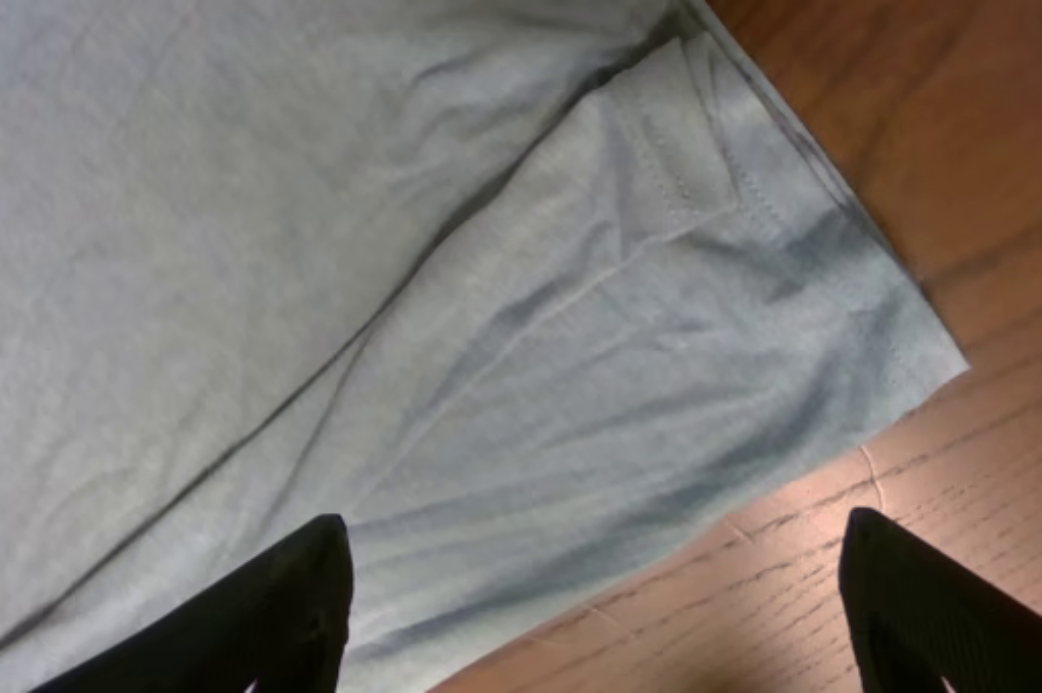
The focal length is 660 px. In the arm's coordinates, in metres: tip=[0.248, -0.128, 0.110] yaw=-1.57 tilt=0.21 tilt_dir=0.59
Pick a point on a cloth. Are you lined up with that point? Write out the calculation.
Cloth: at (423, 282)
Where the gripper would land: (639, 338)
Offset right in the picture ≈ -0.071 m
Offset up in the picture ≈ 0.017 m
Picture right, in the arm's axes = (cos(yaw), sin(yaw)) = (cos(-1.57), sin(-1.57)) = (0.001, -1.000)
Picture up, in the arm's axes = (-sin(yaw), cos(yaw)) = (1.000, 0.001)
Move = offset right × picture right + offset up × picture up = -0.071 × (0.001, -1.000) + 0.017 × (1.000, 0.001) = (0.017, 0.071) m
New position = tip + move = (0.248, -0.128) + (0.017, 0.071) = (0.265, -0.057) m
Distance to move = √(0.017² + 0.071²) = 0.073 m
Lined up (within 0.02 m)? 0.073 ≥ 0.02, so no
